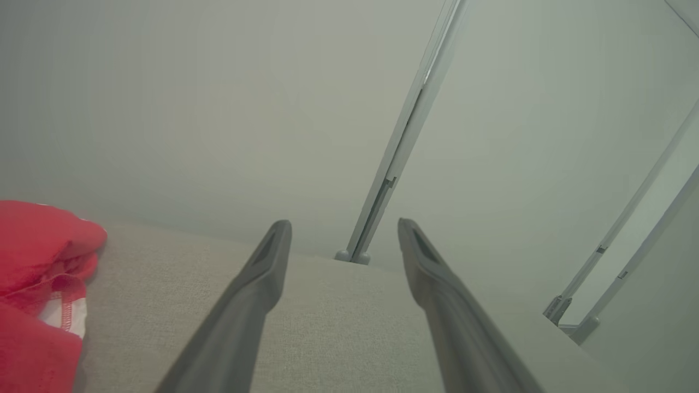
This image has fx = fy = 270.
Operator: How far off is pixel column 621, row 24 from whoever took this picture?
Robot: roughly 0.719 metres
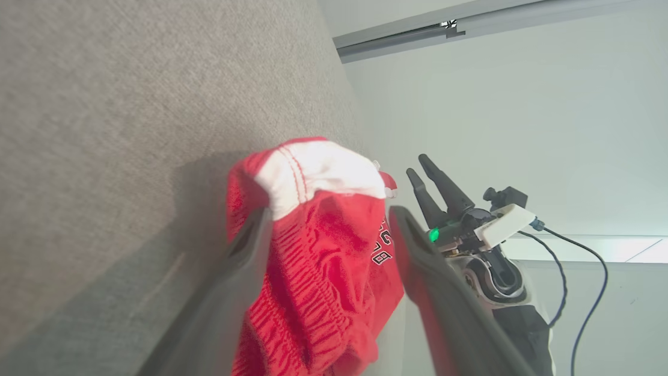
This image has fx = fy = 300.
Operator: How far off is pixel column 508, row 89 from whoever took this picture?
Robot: roughly 0.620 metres
